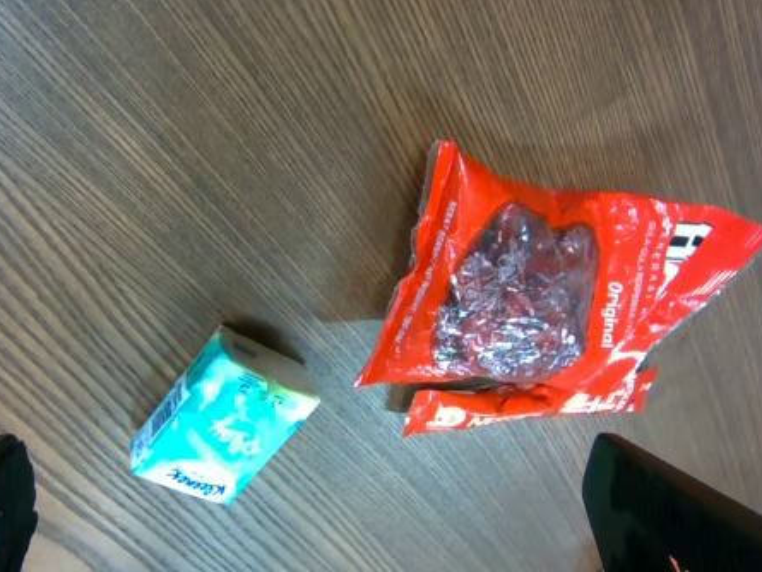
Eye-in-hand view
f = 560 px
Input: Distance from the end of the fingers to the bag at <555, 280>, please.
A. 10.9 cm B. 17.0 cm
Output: B
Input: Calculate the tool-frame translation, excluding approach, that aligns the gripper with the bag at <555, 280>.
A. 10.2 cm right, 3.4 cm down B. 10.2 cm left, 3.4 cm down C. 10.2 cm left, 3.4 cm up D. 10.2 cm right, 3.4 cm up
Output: A
